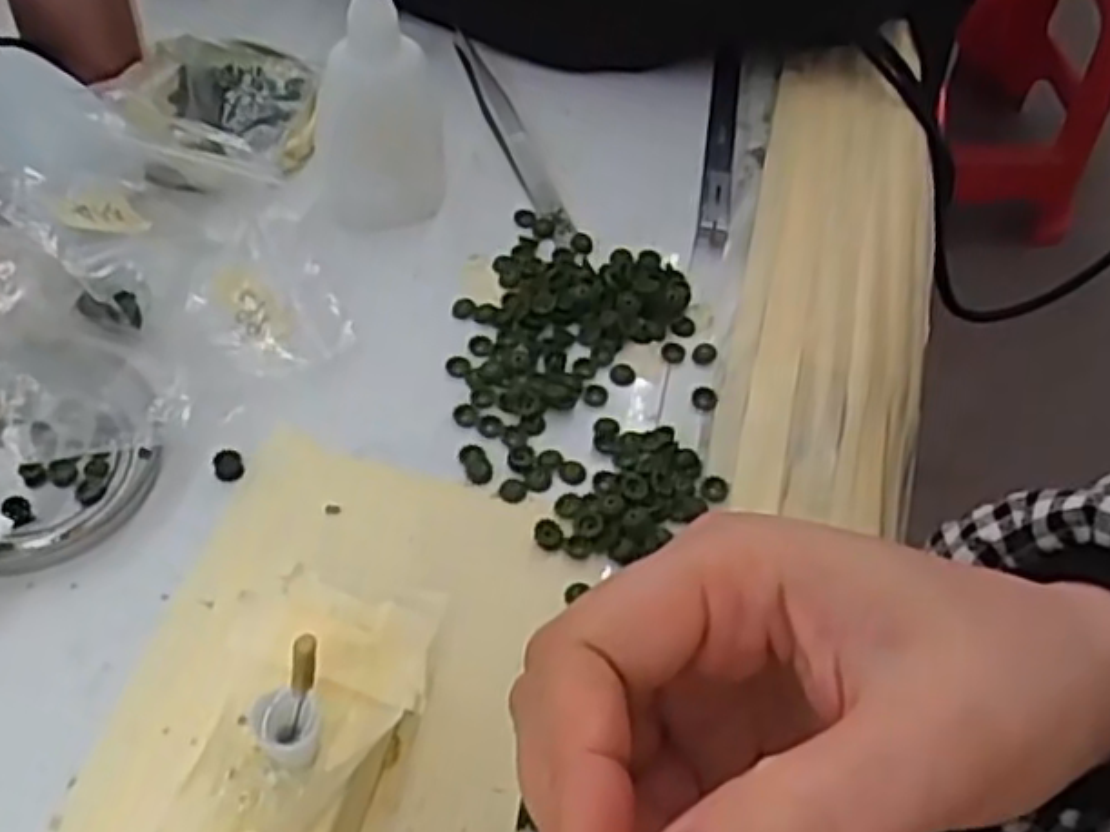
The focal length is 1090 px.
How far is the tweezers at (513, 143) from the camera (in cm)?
43.0
